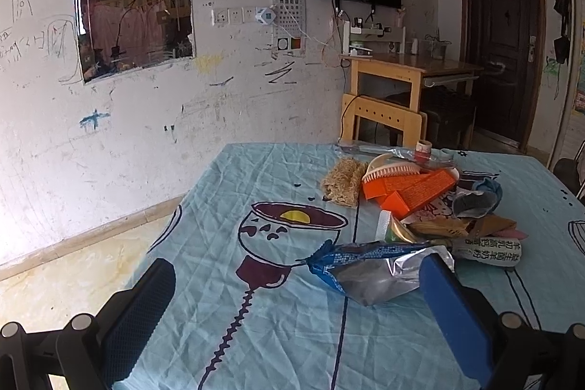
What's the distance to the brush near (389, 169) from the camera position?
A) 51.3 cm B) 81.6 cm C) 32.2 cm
C
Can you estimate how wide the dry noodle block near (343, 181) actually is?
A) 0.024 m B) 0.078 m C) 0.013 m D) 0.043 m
D
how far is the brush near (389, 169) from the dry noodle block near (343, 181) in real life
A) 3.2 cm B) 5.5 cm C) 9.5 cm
B
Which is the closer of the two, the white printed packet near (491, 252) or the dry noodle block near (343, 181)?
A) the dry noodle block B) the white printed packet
B
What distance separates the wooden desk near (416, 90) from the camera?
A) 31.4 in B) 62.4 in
B
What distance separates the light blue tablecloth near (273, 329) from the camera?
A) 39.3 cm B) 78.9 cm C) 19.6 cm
C
